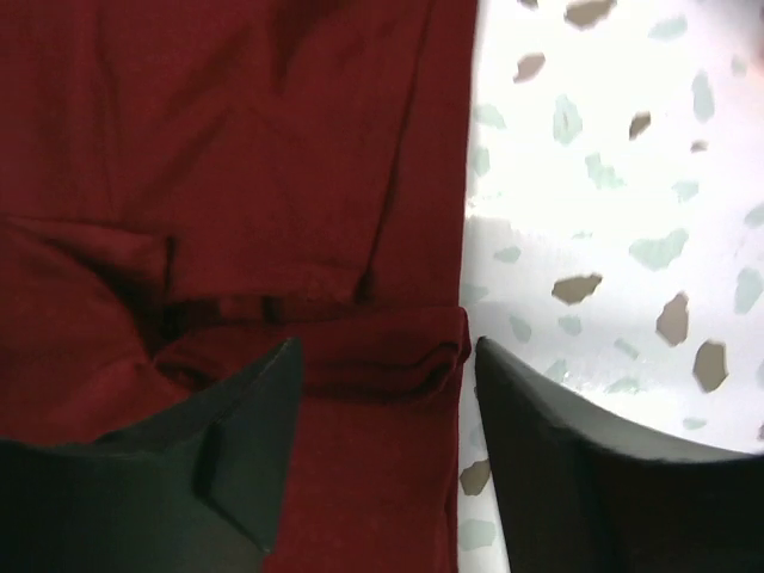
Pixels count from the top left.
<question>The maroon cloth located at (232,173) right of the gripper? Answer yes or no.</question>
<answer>No.</answer>
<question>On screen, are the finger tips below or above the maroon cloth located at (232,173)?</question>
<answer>Below.</answer>
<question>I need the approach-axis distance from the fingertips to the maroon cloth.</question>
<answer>85 mm.</answer>
